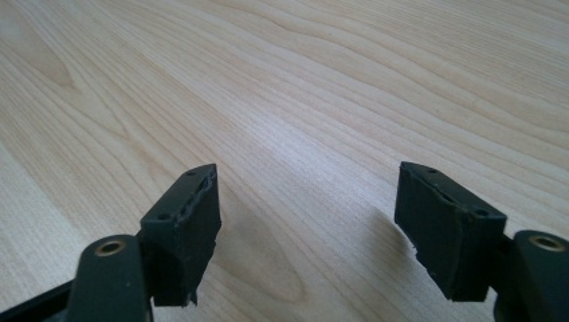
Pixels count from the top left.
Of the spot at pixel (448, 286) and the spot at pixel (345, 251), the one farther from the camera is the spot at pixel (345, 251).
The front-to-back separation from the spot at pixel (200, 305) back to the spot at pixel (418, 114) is 4.1 centimeters.
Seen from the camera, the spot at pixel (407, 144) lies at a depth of 12.8 centimeters.
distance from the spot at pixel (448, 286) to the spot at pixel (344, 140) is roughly 7.4 centimeters
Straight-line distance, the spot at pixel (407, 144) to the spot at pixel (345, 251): 5.6 centimeters.
